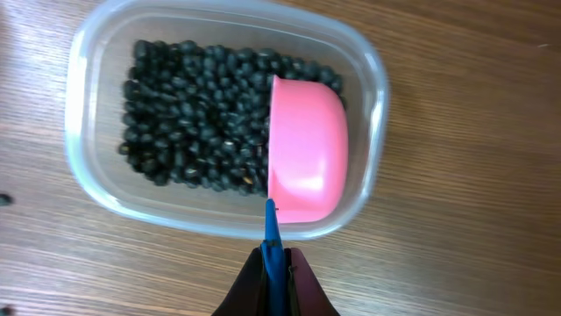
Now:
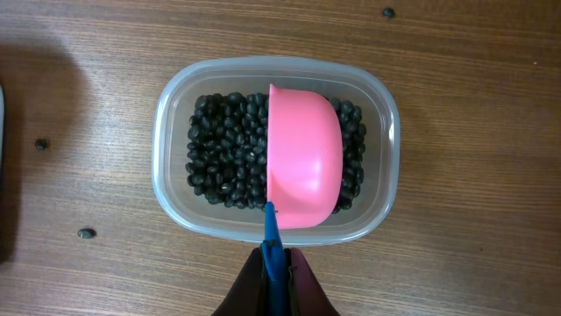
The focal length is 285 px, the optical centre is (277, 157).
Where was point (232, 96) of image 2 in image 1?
[184, 46]
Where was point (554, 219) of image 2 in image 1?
[527, 217]
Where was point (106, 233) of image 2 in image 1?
[27, 200]
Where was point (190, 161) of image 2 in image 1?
[126, 125]
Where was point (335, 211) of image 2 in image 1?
hidden
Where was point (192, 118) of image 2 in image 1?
[130, 70]
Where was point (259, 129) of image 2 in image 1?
[218, 92]
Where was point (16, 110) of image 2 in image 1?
out of view
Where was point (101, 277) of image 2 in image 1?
[20, 251]
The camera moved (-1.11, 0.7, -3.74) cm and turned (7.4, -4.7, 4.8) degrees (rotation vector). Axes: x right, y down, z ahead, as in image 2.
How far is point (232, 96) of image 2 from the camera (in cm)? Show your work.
In image 1: (184, 46)
Lens distortion: small
Corrected for the turn = (184, 46) rotated by (-7.4, 4.7, -4.8) degrees = (205, 95)
Shift in x = 205 - 232 = -27 px
Pixels from centre = 205 - 277 = -72 px
Depth = (focal length * move right - pixels from centre * move ahead) / shift = (285 * (-1.11) - (-72) * (-3.74)) / (-27) = (-316.35 - 269.28) / (-27) = -585.63 / (-27) = 21.7 cm
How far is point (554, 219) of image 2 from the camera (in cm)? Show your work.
In image 1: (527, 217)
Lens distortion: small
Corrected for the turn = (527, 217) rotated by (-7.4, 4.7, -4.8) degrees = (588, 238)
Shift in x = 588 - 554 = 34 px
Pixels from centre = 588 - 277 = 311 px
Depth = (focal length * move right - pixels from centre * move ahead) / shift = (285 * (-1.11) - 311 * (-3.74)) / 34 = (-316.35 - (-1163.14)) / 34 = 846.79 / 34 = 24.9 cm
